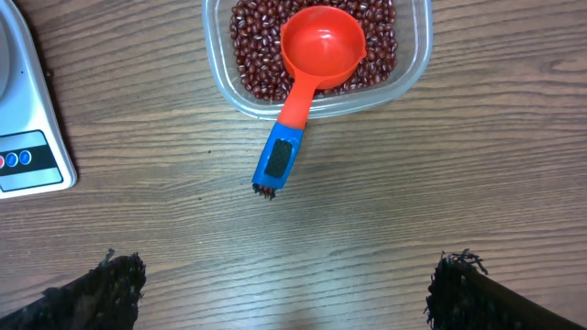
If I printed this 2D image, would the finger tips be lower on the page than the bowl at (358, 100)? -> yes
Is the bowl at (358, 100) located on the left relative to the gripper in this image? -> no
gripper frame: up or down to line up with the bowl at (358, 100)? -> up
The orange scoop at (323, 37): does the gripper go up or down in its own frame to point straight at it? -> up
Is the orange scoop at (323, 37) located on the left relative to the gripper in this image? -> no
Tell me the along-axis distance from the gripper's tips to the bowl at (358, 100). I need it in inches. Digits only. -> 5.8
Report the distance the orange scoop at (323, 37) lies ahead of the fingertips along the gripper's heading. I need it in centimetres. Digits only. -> 19.6
